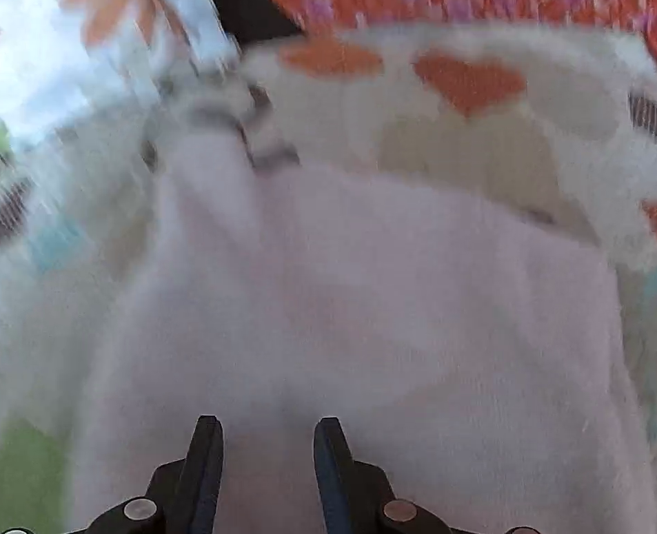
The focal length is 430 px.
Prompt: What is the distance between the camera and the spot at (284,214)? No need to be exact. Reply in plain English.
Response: It's 18 centimetres away.

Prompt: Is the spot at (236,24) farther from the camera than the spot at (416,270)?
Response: Yes

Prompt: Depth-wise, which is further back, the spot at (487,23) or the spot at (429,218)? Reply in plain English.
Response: The farther one is the spot at (487,23).

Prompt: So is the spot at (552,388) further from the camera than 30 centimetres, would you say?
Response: No

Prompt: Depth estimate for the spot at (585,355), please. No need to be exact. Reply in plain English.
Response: It's 13 centimetres away.

